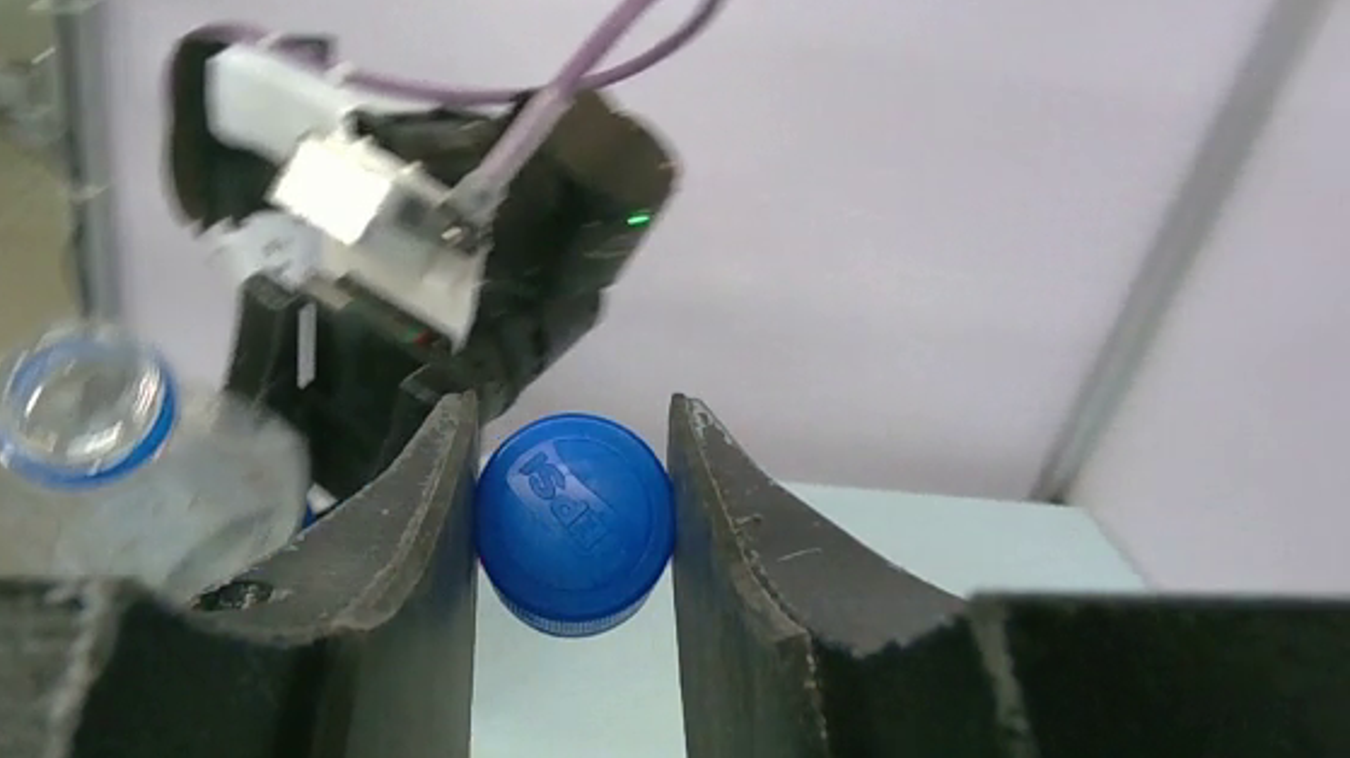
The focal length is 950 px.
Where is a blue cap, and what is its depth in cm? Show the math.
Location: (575, 525)
Opposite edges: (574, 414), (574, 636)
Apparent span = 636 - 414 = 222 px
Physical span ≈ 3.1 cm
Distance from the camera = focal length · physical span / apparent span = 950 · 3.1 / 222 = 13.3 cm
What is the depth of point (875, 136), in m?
0.867
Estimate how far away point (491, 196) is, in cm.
29.3
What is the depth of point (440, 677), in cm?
9.1
